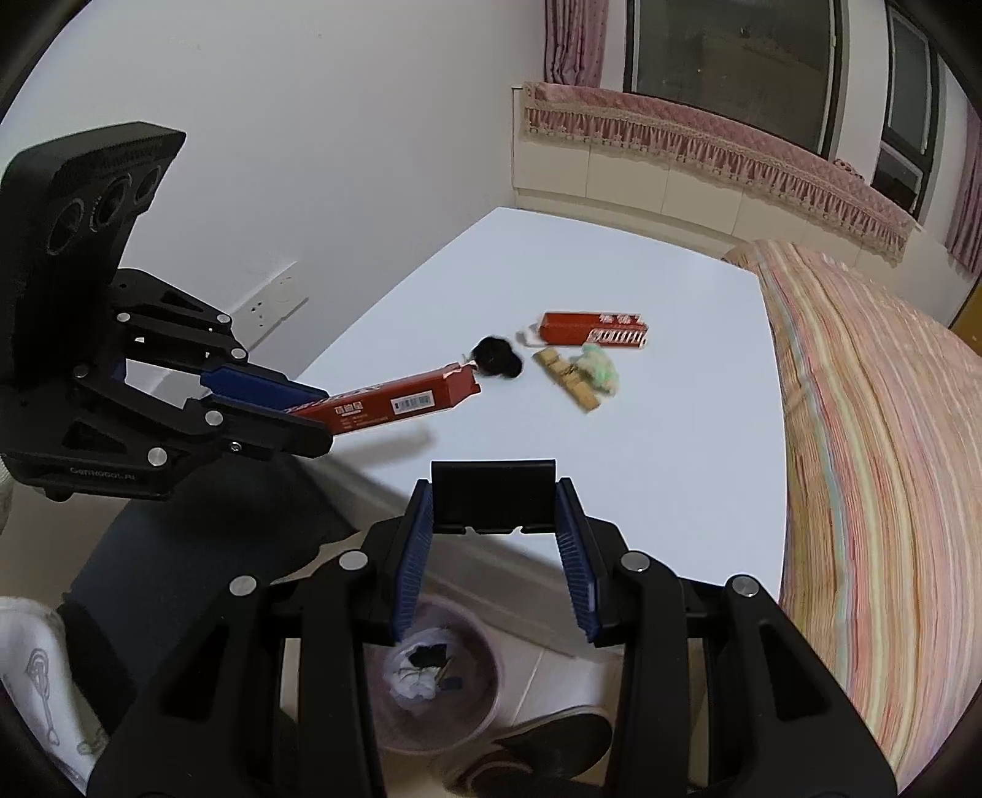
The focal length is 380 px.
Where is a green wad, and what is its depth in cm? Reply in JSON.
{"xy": [599, 365], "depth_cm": 23.9}
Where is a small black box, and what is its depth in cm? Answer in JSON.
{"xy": [493, 497], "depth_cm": 11.9}
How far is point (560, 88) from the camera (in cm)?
113.7
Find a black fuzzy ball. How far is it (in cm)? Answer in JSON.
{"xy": [498, 356], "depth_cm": 24.0}
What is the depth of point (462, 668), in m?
0.48
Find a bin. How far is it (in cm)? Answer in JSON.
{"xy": [439, 676], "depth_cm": 47.8}
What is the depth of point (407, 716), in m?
0.41
